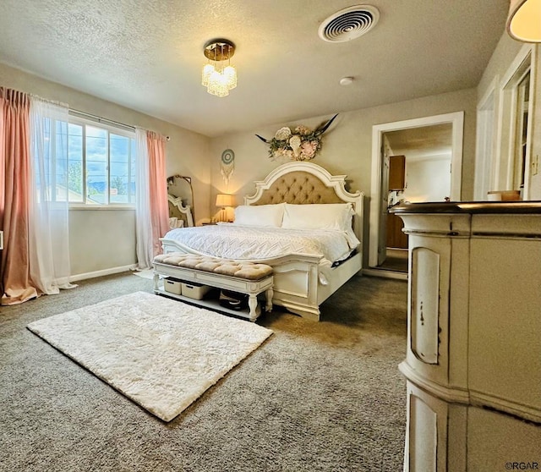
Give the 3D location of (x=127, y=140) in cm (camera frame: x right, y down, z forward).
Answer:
(-220, -146, 405)

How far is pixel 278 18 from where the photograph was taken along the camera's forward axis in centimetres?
205

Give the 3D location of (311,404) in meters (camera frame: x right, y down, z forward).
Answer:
(0.21, 0.85, 1.33)

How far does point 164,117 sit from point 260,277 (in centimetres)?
356

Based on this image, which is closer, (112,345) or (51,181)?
(112,345)

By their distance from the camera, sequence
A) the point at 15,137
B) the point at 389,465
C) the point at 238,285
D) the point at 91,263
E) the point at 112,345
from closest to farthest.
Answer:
1. the point at 389,465
2. the point at 112,345
3. the point at 238,285
4. the point at 15,137
5. the point at 91,263

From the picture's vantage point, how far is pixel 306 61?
106 inches

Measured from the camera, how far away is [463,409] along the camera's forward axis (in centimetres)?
59

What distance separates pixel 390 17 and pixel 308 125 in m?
2.37

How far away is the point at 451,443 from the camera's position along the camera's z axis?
604 millimetres

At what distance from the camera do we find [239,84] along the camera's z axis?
125 inches

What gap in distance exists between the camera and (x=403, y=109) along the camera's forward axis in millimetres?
3682

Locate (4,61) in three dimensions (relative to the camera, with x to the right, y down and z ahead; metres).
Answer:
(-2.76, -1.81, 2.74)

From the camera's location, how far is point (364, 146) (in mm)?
3982

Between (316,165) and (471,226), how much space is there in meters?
3.85

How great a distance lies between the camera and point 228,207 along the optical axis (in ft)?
17.0

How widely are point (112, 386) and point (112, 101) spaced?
3.82 m

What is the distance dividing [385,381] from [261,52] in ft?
9.42

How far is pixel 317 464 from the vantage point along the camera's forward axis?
3.35 feet

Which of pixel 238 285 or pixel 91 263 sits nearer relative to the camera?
pixel 238 285

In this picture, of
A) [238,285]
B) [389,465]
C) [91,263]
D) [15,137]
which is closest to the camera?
[389,465]

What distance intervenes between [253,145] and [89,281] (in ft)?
11.3

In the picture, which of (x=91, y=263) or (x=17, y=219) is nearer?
(x=17, y=219)
